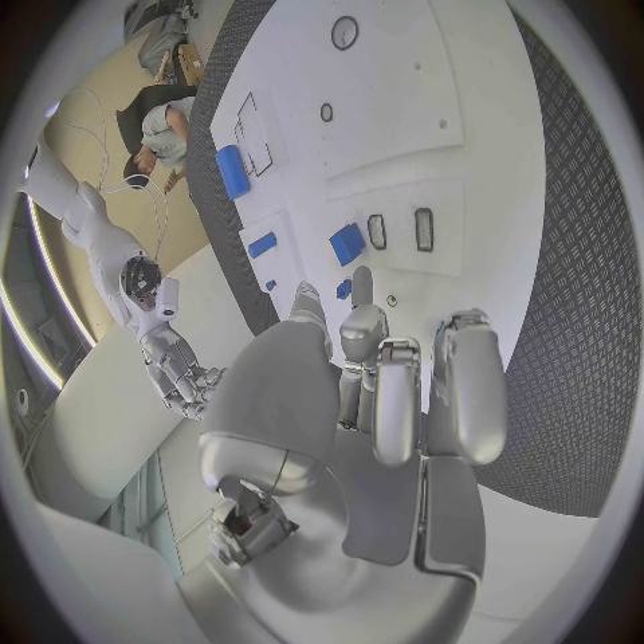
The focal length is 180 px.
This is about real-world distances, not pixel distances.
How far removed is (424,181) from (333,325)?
0.594ft

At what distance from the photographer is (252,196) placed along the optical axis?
8.63 inches

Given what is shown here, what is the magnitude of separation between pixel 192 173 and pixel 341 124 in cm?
49.9

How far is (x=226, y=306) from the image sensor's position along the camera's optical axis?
4.527ft

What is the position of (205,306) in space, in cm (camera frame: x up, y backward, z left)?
(12.0, -123.9, 93.3)

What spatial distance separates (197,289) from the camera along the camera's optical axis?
1.162 m

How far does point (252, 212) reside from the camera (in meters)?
0.240

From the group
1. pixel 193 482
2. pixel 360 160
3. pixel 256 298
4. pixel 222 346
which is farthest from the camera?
pixel 222 346

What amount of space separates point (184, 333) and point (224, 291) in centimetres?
42.1

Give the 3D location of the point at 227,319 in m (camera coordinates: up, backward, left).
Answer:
(0.039, -1.408, 0.829)

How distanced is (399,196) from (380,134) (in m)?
0.034

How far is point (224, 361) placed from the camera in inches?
57.38

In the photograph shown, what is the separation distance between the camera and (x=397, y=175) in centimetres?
9.6

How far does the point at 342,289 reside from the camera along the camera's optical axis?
6.95 inches

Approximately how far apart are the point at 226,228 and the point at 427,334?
1.385 feet

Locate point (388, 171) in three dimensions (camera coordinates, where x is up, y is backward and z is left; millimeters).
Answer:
(81, -98, -42)

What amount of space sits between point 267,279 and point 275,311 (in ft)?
0.323

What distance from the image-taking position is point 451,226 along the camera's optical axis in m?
0.088

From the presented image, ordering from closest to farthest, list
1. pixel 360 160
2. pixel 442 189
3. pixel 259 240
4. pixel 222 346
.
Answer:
pixel 442 189
pixel 360 160
pixel 259 240
pixel 222 346

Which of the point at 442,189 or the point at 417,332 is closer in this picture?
the point at 442,189

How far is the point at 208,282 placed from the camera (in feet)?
4.012

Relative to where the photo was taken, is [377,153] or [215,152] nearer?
[377,153]
